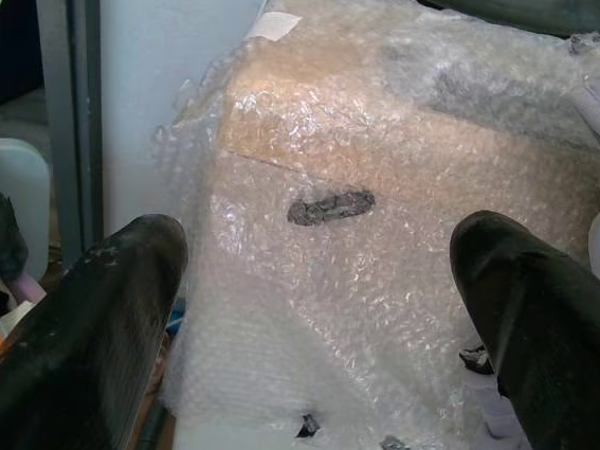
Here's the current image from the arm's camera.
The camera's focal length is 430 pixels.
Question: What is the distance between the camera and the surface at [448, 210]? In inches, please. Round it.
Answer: 10

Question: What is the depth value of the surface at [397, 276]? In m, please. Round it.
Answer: 0.28

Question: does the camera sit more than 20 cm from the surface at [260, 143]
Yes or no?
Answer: Yes.

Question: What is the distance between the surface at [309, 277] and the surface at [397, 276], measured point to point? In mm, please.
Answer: 57

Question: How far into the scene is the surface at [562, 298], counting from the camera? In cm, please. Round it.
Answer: 7

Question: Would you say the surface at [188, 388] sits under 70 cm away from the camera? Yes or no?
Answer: Yes.

